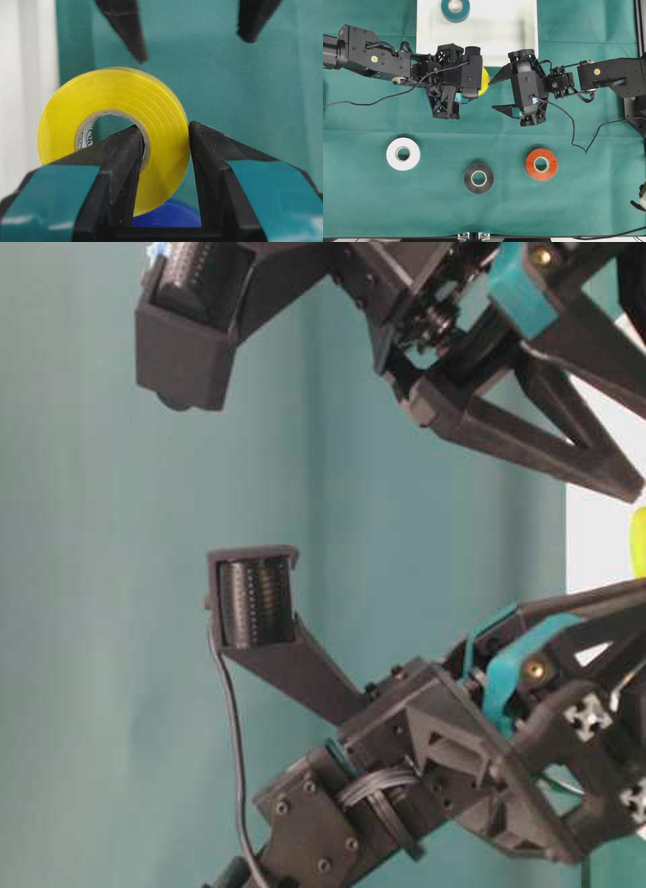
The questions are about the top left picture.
Operator: How far does the yellow roll at (133, 101) lie from the point of view of this shot? Reply in plain English.
Robot: About 14.2 cm.
Operator: Find the distance between the spot at (213, 40) and the camera. Reply in plain English.
Robot: Looks like 22.7 cm.
Operator: The spot at (212, 102) is how far from the camera? Reply in plain English.
Robot: 22.4 cm from the camera.
Operator: Please tell me whether the spot at (51, 148) or the spot at (288, 148) is farther from the camera. Reply in plain English.
Robot: The spot at (288, 148).
Operator: Say how far the yellow roll at (133, 101) is from the spot at (288, 148). Reply in plain English.
Robot: Estimated: 12.8 cm.
Operator: The spot at (321, 42) is how far from the camera? Reply in plain English.
Robot: Roughly 22.2 cm from the viewpoint.
